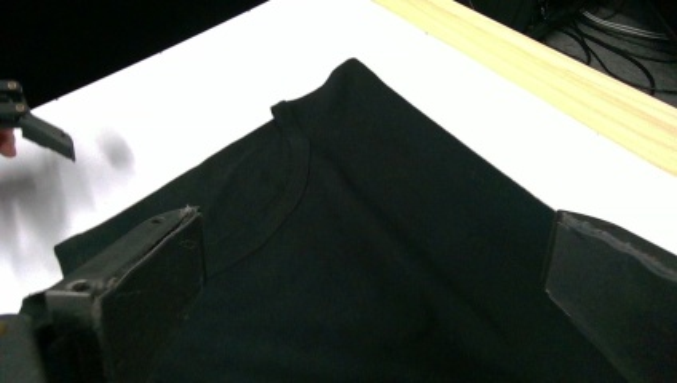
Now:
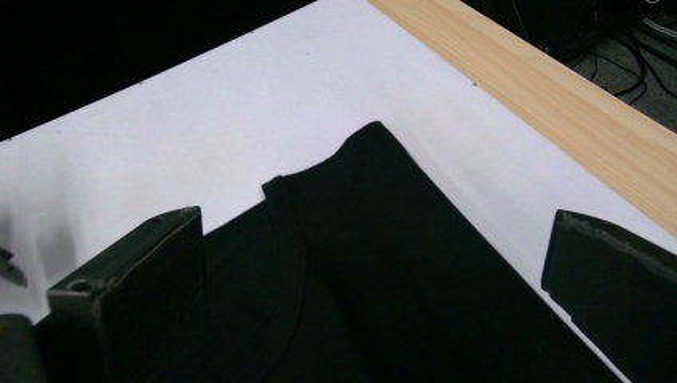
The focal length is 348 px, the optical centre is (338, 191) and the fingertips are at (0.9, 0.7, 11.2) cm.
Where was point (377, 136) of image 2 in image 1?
[356, 70]
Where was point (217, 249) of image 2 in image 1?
[242, 151]
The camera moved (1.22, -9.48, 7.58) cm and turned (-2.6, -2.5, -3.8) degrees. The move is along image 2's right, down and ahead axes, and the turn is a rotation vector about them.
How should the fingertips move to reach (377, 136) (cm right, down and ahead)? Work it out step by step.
In image 1: (356, 70)
Lens distortion: small
Corrected for the turn = (356, 70) rotated by (2.6, 2.5, 3.8) degrees = (380, 54)
Parallax in y = 54 - 136 = -82 px
Pixels from centre = 54 - 191 = -137 px
Depth = (focal length * move down - pixels from centre * move ahead) / parallax = (348 * (-9.48) - (-137) * 7.58) / (-82) = (-3299.04 - (-1038.46)) / (-82) = -2260.58 / (-82) = 27.6 cm
Right of the camera = (x - centre x) * depth / focal length = (377 - 338) * 27.6 / 348 = 3.1 cm
Down from the camera = (y - centre y) * depth / focal length = (136 - 191) * 27.6 / 348 = -4.4 cm
Offset = (right, down, depth) - fingertips = (3.1, -4.4, 27.6) - (0.9, 0.7, 11.2) = (2.2, -5.1, 16.4) cm
Would the fingertips close on that exact spot? no
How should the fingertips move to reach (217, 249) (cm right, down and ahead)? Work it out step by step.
In image 1: (242, 151)
Lens distortion: small
Corrected for the turn = (242, 151) rotated by (2.6, 2.5, 3.8) degrees = (261, 130)
Parallax in y = 130 - 249 = -119 px
Pixels from centre = 130 - 191 = -61 px
Depth = (focal length * move down - pixels from centre * move ahead) / parallax = (348 * (-9.48) - (-61) * 7.58) / (-119) = (-3299.04 - (-462.38)) / (-119) = -2836.66 / (-119) = 23.8 cm
Right of the camera = (x - centre x) * depth / focal length = (217 - 338) * 23.8 / 348 = -8.3 cm
Down from the camera = (y - centre y) * depth / focal length = (249 - 191) * 23.8 / 348 = 4.0 cm
Offset = (right, down, depth) - fingertips = (-8.3, 4.0, 23.8) - (0.9, 0.7, 11.2) = (-9.2, 3.3, 12.6) cm
Would the fingertips close on that exact spot? no
